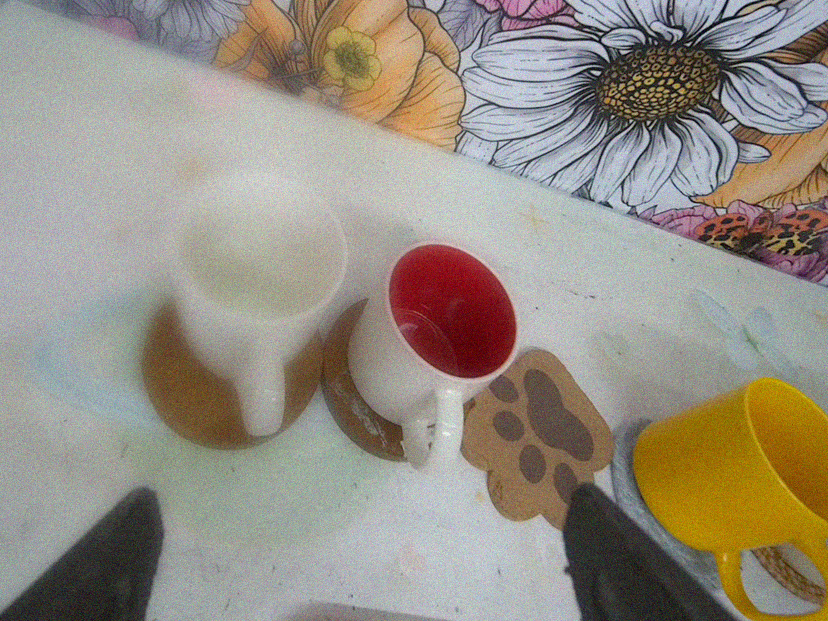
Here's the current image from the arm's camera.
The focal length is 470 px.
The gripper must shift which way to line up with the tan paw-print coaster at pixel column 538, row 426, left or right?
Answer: right
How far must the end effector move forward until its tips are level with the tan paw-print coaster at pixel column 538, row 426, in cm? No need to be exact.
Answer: 19 centimetres
